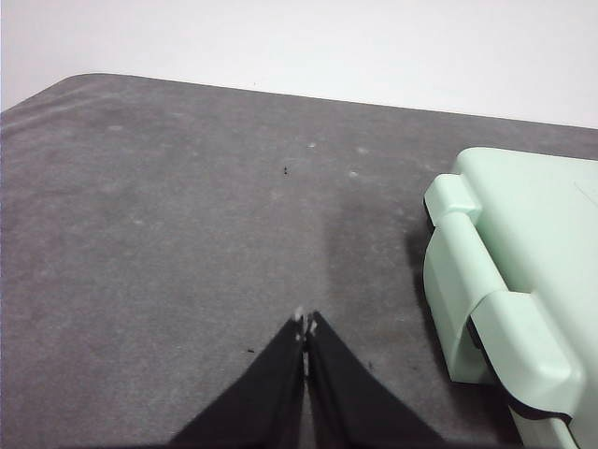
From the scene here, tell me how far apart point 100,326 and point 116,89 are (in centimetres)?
46.4

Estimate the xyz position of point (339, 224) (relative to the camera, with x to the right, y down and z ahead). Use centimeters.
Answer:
(3.0, 0.0, 38.0)

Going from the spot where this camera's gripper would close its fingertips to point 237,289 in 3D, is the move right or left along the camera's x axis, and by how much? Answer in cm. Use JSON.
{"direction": "left", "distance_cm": 4.9}

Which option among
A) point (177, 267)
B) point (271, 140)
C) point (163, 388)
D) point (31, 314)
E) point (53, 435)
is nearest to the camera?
point (53, 435)

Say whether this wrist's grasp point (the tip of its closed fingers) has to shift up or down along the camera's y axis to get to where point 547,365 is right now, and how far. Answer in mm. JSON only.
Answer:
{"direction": "down", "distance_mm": 25}

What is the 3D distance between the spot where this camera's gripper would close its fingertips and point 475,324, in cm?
12.1

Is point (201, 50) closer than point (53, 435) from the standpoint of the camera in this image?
No

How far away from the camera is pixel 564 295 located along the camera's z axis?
0.192m

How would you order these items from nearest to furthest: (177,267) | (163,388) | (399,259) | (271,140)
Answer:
(163,388), (177,267), (399,259), (271,140)

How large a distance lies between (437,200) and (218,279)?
0.164 meters

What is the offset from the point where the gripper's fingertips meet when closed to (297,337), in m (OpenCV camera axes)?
(-0.003, -0.003, -0.021)

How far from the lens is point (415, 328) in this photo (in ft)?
0.932

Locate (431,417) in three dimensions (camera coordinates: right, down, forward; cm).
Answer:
(6.8, 10.4, 23.1)

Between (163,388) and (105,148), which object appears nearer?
(163,388)

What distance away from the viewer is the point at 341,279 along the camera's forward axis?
318mm

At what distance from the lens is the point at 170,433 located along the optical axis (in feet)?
0.686

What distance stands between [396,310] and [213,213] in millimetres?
177

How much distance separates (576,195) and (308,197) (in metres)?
0.220

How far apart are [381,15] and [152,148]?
38.2cm

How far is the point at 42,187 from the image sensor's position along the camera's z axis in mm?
377

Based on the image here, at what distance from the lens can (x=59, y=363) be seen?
0.768 ft

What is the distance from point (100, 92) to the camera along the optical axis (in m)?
0.599

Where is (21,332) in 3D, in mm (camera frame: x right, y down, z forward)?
(-166, 63, 248)

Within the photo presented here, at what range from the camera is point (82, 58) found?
0.648 meters

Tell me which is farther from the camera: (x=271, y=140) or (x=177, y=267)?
(x=271, y=140)

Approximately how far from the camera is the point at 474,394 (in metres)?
0.246

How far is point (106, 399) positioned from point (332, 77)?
567 mm
